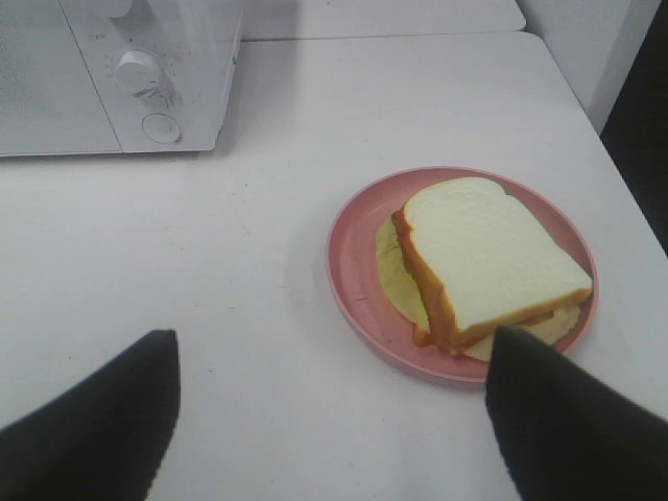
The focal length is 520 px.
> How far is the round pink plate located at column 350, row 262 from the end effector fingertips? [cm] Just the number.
32.1
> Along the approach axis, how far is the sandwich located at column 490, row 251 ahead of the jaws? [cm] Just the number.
25.3
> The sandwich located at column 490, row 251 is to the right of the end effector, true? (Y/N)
Y.
